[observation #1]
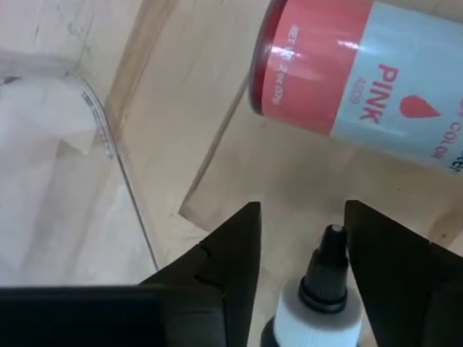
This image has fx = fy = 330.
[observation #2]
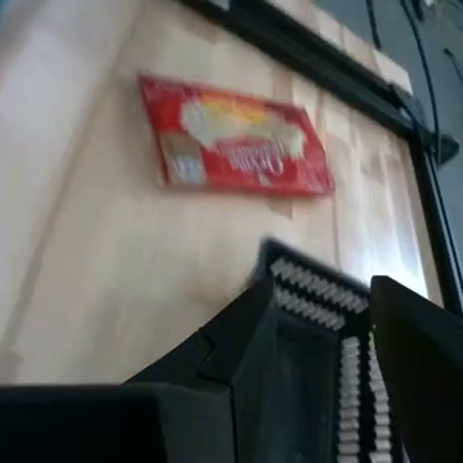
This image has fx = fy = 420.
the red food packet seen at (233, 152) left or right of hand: left
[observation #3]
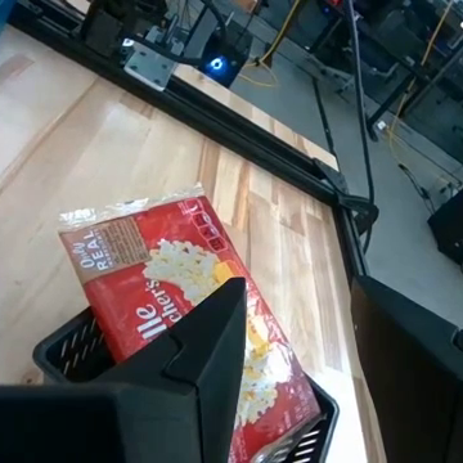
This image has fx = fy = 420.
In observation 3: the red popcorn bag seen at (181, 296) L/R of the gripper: left
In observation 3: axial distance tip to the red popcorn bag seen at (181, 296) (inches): 4
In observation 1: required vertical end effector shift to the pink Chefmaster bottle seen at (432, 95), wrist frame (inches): up 2
